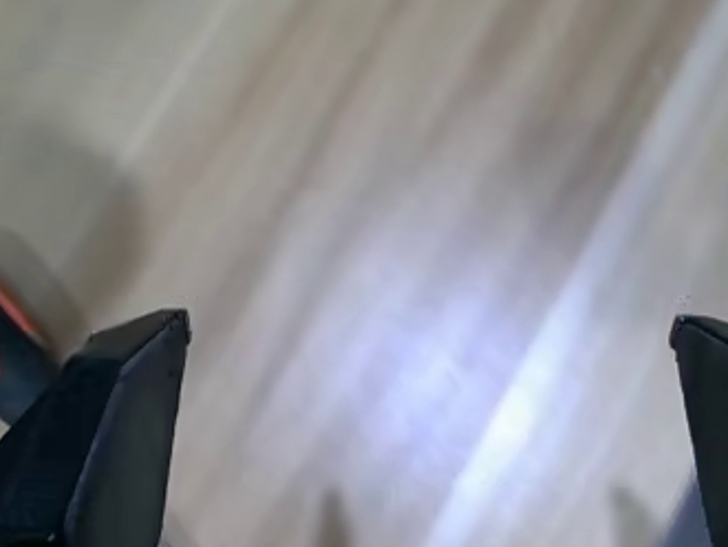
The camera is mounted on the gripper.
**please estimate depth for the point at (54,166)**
It's about 10.9 in away.

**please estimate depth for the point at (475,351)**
It's about 9.5 in away.

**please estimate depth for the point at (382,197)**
It's about 10.1 in away.

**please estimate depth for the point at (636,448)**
It's about 9.0 in away.

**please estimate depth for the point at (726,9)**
It's about 10.2 in away.

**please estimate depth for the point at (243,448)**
It's about 9.6 in away.

